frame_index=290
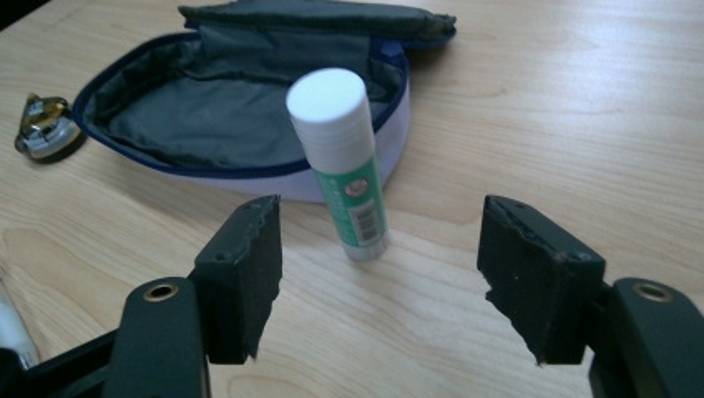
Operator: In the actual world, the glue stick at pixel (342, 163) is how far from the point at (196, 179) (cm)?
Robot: ~11.0 cm.
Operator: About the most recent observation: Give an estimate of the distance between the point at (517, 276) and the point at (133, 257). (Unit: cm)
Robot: ~20.9 cm.
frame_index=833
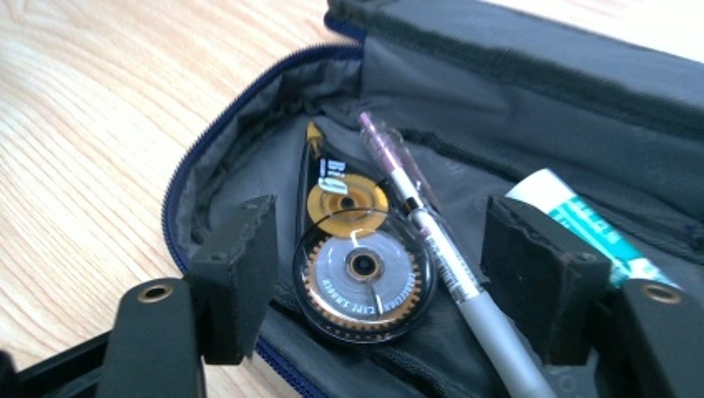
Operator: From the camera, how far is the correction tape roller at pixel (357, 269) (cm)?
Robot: ~12.3 cm.
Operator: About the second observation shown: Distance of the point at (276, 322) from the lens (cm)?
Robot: ~11.0 cm.
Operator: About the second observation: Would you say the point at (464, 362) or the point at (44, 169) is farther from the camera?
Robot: The point at (44, 169).
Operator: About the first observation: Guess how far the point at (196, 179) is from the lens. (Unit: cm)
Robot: ~19.7 cm.
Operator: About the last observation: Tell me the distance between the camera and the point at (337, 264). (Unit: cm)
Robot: ~12.4 cm.
